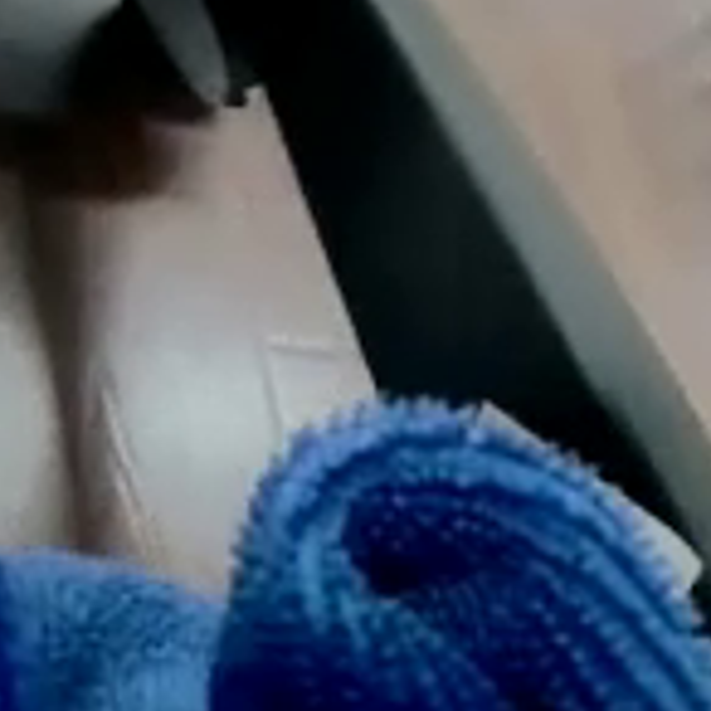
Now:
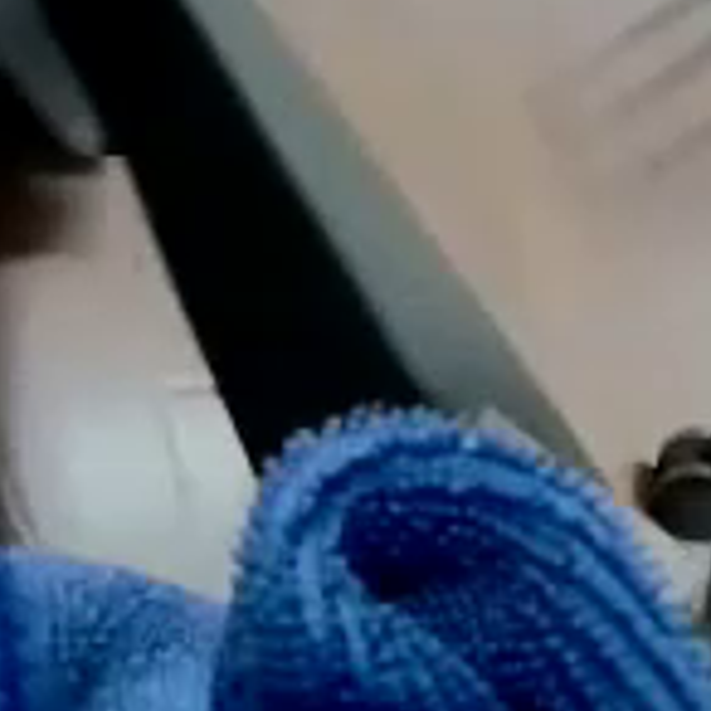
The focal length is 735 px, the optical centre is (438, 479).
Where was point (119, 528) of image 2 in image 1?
[222, 478]
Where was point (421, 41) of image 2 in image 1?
[520, 21]
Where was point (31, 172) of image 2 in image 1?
[147, 116]
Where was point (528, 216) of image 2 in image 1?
[610, 206]
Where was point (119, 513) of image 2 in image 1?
[222, 463]
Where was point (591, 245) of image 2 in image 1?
[666, 241]
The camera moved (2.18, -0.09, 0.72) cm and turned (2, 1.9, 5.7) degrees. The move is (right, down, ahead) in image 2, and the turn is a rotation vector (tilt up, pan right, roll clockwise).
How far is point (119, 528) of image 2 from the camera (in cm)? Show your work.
Same point in image 1: (222, 478)
Lens distortion: too large to triangulate
Depth by eye ~ 21.4 cm
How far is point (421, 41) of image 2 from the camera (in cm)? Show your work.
Same point in image 1: (520, 21)
Lens distortion: too large to triangulate
Depth by eye ~ 46.1 cm
